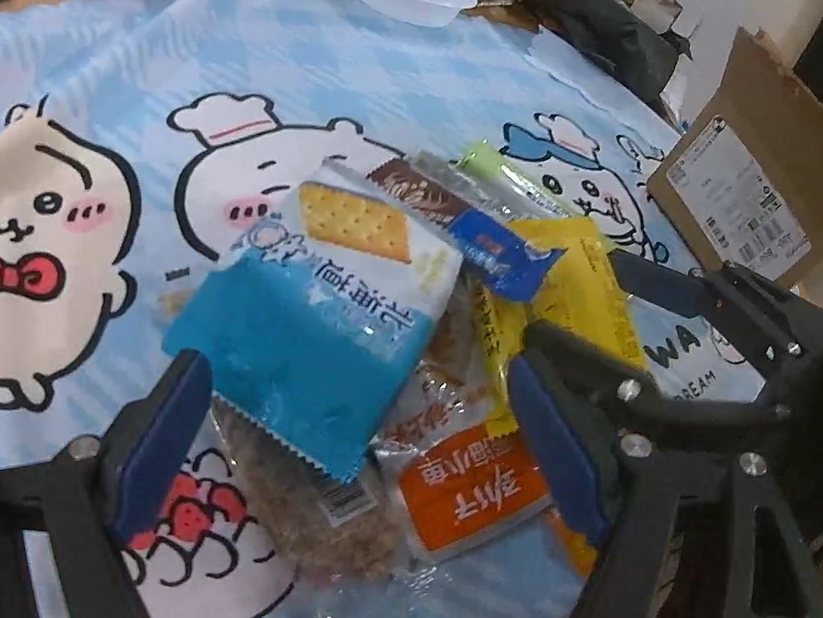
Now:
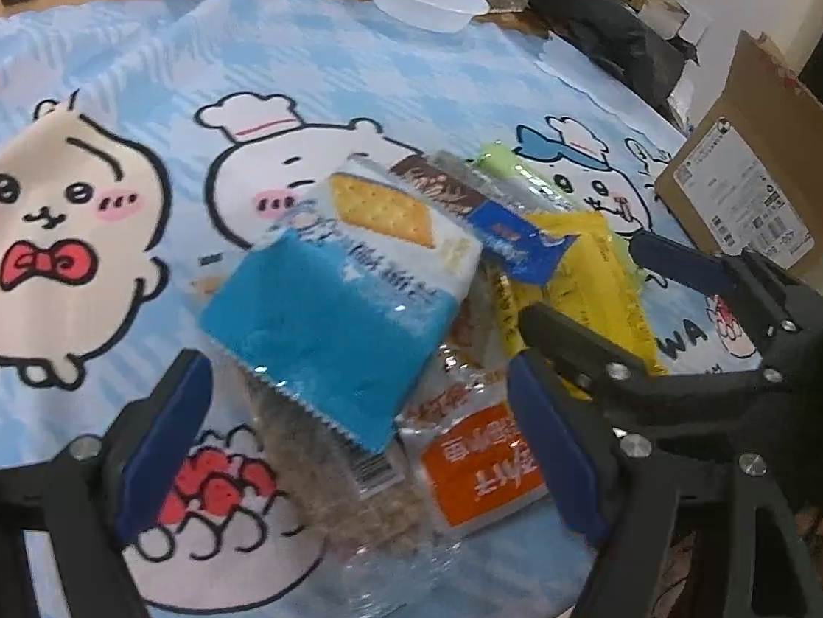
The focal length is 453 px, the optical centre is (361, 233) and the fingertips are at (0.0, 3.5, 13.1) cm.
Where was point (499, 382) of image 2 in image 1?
[483, 399]
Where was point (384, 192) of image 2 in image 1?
[358, 203]
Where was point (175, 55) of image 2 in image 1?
[149, 55]
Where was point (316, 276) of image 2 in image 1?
[280, 299]
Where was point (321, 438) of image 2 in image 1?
[289, 466]
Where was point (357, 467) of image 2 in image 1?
[328, 494]
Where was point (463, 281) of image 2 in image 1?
[440, 298]
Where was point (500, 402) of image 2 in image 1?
[482, 421]
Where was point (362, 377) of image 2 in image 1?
[331, 403]
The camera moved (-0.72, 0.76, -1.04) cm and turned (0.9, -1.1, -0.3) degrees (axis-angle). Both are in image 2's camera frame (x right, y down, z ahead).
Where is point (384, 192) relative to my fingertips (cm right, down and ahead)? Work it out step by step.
In image 1: (358, 203)
Lens distortion: small
Without the rotation = (358, 203) rotated by (-0.9, 1.1, 0.3) degrees = (367, 210)
Disparity in y = 210 − 192 = 18 px
Pixels from centre = 210 − 233 = -23 px
Depth = (focal length × move down − pixels from centre × move ahead) / disparity = (453 × 0.76 − (-23) × (-1.04)) / 18 = (344.28 − 23.92) / 18 = 320.36 / 18 = 17.8 cm
Right of the camera = (x − centre x) × depth / focal length = (384 − 361) × 17.8 / 453 = 0.9 cm
Down from the camera = (y − centre y) × depth / focal length = (192 − 233) × 17.8 / 453 = -1.6 cm
From the fingertips = (right, down, depth) − fingertips = (0.9, -1.6, 17.8) − (0.0, 3.5, 13.1) = (0.9, -5.1, 4.7) cm
Is that point where the fingertips would close? no
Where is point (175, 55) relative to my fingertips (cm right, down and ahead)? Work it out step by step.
In image 1: (149, 55)
Lens distortion: too large to triangulate
Depth ≈ 26.9 cm
Right of the camera ≈ -12.5 cm
Down from the camera ≈ -12.0 cm
From the fingertips = (right, down, depth) − fingertips = (-12.5, -12.0, 26.9) − (0.0, 3.5, 13.1) = (-12.5, -15.5, 13.8) cm
Is that point where the fingertips would close? no
